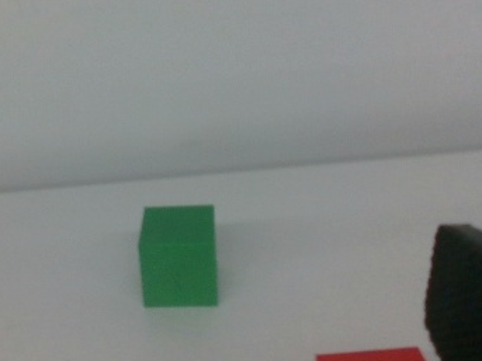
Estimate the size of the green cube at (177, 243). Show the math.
Actual size ≈ 6.5 cm
Opposite edges: (176, 207), (179, 306)
Size in the image = √((179 − 176)² + (306 − 207)²) = 99 px
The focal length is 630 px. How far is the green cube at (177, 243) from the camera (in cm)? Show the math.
Depth = focal length × actual size / size in the image = 630 × 6.5 / 99 = 41.4 cm
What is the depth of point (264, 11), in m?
0.596
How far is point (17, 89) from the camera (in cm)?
61.4
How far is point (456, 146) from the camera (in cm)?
66.1
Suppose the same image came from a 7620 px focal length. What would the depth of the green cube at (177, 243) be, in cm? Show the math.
Depth = focal length × actual size / size in the image = 7620 × 6.5 / 99 = 500.3 cm
